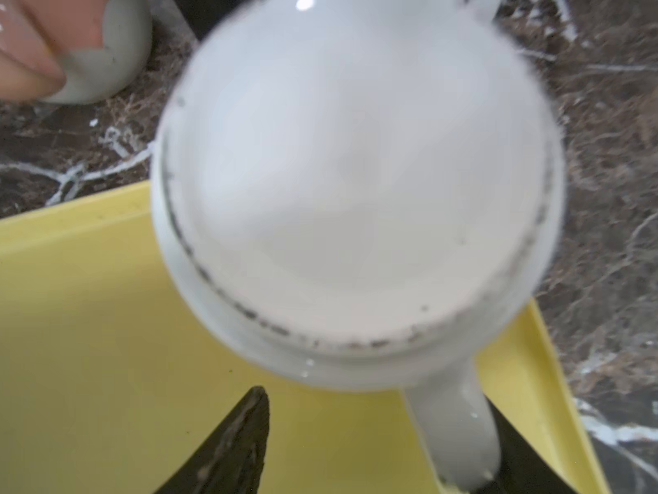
Horizontally, the handle located at <448, 408> is offset from the gripper to the right.
The white mug lies roughly 8 centimetres from the fingertips.
To be level with the yellow tray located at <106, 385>, the gripper must still advance 2 centimetres.
To line up with the yellow tray, the gripper must shift left.
